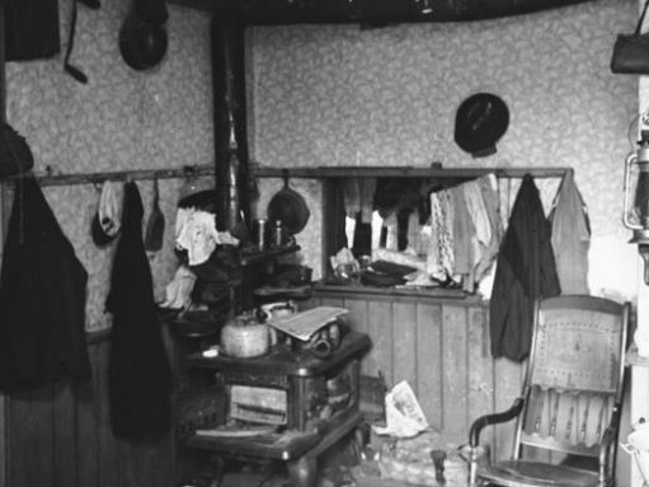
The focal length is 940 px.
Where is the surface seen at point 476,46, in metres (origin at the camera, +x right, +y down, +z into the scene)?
(0.90, -1.16, 5.51)

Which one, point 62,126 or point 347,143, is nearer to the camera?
point 62,126

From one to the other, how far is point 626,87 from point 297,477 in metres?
2.75

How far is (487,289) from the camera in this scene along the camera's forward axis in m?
5.52

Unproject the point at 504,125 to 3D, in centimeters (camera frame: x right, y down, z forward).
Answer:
(104, -69, 545)

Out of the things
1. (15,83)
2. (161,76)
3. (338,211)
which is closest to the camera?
(15,83)

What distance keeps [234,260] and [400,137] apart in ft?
4.30

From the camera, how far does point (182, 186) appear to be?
5.50 m

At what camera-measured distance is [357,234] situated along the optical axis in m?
6.25

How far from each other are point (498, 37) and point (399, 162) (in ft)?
3.11

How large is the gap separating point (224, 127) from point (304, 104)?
0.59m

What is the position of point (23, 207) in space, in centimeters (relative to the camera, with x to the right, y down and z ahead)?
(-136, -16, 417)

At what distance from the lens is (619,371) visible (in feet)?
15.6

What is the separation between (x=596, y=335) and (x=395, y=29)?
218cm

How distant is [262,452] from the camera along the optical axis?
4.81 m

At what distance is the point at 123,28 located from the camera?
16.1 ft

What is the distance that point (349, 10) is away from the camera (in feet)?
17.7

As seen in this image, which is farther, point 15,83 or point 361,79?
point 361,79

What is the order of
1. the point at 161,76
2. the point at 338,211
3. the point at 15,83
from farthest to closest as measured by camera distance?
the point at 338,211, the point at 161,76, the point at 15,83

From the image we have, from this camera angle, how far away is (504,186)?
5528mm

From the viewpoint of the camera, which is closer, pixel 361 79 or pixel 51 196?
pixel 51 196

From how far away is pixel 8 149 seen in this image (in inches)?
154

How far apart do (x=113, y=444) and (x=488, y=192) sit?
2.52 metres
